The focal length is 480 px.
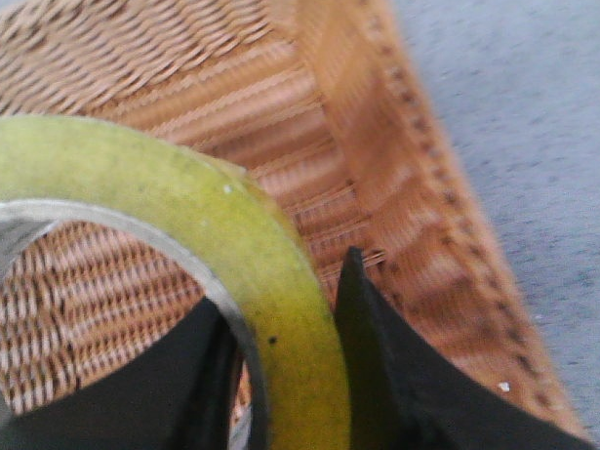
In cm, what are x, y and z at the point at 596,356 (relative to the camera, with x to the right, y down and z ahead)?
(13.8, 6.1, 22.8)

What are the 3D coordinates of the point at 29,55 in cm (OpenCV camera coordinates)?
(-13.8, -8.6, 24.2)

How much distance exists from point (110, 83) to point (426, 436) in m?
0.261

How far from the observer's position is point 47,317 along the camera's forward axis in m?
0.255

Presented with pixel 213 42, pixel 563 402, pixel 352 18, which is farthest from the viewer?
pixel 213 42

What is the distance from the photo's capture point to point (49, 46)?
24.0cm

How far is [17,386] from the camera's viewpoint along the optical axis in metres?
0.232

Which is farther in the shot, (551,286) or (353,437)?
(551,286)

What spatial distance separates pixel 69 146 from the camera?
0.284 feet

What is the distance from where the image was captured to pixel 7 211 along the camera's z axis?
0.088 m

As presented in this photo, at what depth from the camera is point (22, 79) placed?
254 millimetres

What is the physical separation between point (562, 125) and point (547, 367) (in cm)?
13.5

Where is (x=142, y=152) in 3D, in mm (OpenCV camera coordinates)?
(-29, -13, 89)

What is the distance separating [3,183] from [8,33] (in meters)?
0.187

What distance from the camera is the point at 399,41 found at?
19.6cm

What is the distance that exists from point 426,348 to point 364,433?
0.059ft

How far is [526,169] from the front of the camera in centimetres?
24.6

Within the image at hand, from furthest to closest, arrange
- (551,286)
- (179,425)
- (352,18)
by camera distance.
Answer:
(551,286)
(352,18)
(179,425)

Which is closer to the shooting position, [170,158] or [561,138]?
[170,158]

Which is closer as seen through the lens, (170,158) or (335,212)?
(170,158)

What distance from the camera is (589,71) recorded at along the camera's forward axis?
248 millimetres

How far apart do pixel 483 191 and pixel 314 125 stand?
94mm

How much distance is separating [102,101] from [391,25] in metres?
0.171
